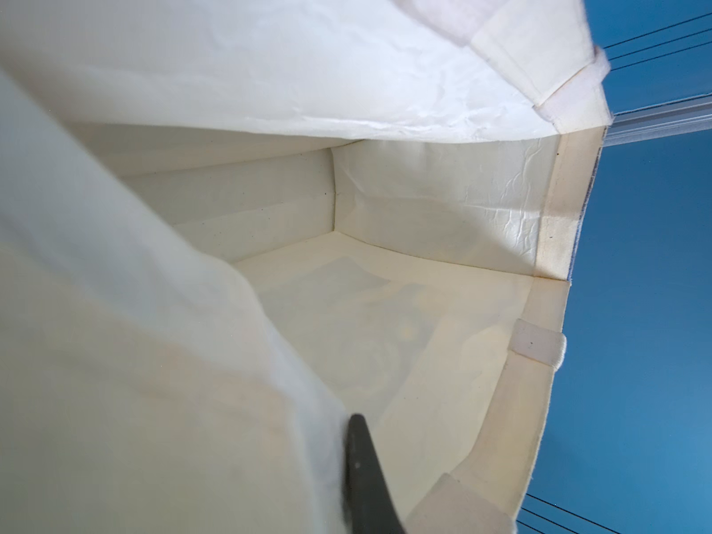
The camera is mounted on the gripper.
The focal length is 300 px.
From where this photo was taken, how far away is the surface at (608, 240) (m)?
0.618
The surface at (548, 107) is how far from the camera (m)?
0.158
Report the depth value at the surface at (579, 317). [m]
0.650
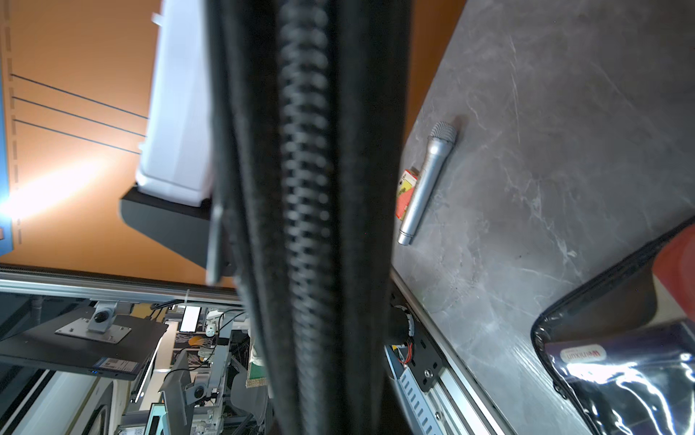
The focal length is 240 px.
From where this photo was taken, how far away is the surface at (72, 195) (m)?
0.528
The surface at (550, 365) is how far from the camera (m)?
0.241
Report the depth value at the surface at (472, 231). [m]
0.393
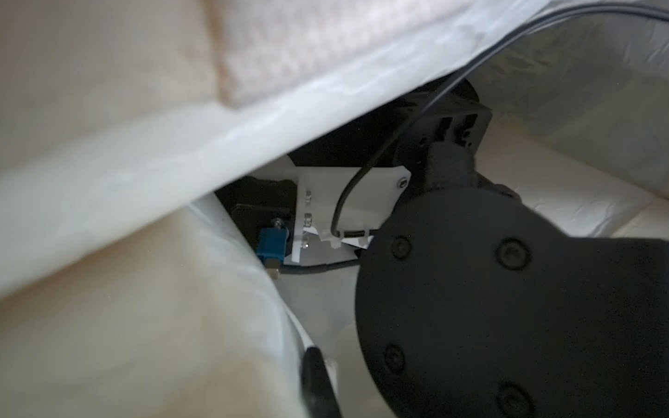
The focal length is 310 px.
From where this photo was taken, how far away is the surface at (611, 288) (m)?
0.072
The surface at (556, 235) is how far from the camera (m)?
0.080
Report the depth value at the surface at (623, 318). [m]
0.071
